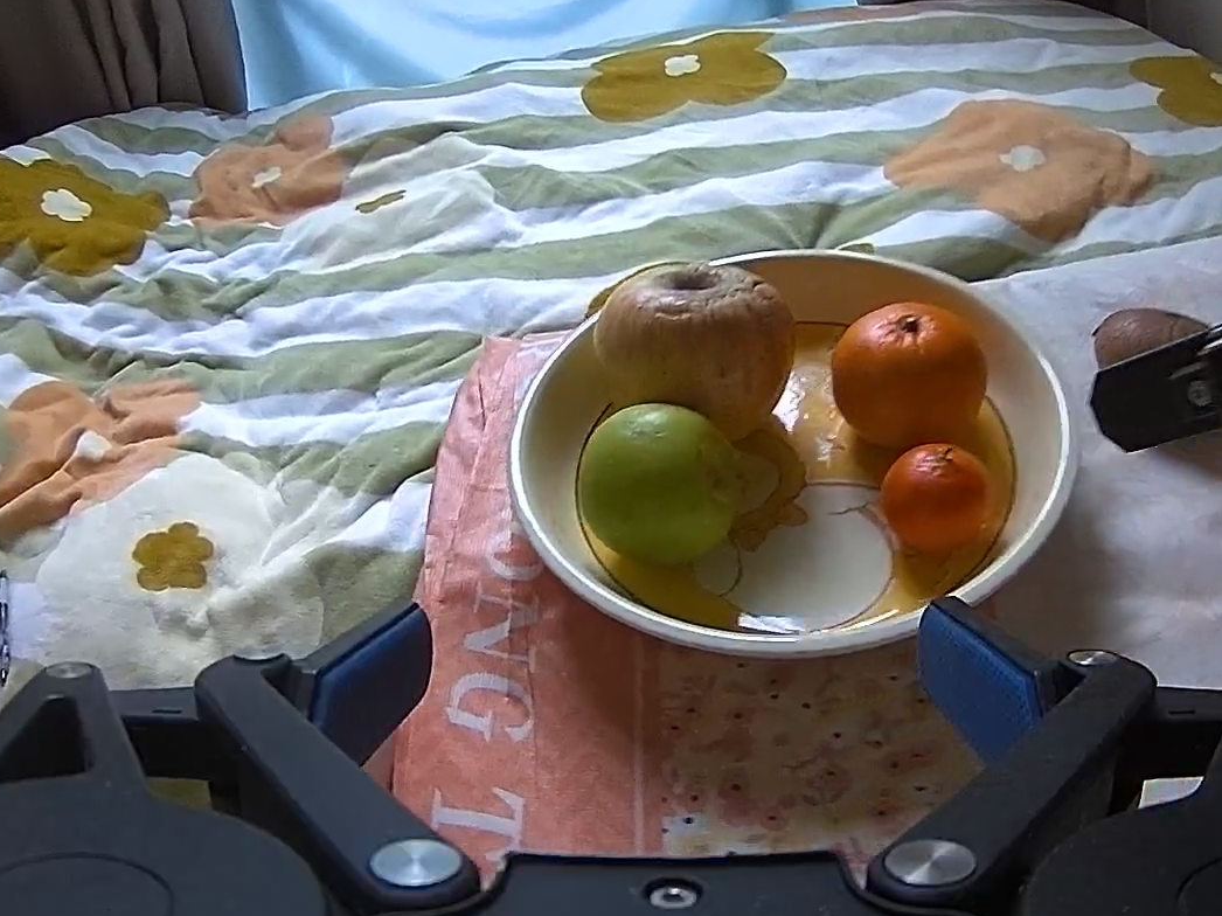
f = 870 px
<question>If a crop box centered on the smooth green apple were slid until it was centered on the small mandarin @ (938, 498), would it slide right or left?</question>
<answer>right</answer>
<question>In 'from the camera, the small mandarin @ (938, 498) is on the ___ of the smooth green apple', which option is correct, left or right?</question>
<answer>right</answer>
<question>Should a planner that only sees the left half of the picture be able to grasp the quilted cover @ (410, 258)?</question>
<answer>yes</answer>
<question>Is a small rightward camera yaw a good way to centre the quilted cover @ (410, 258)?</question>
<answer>no</answer>
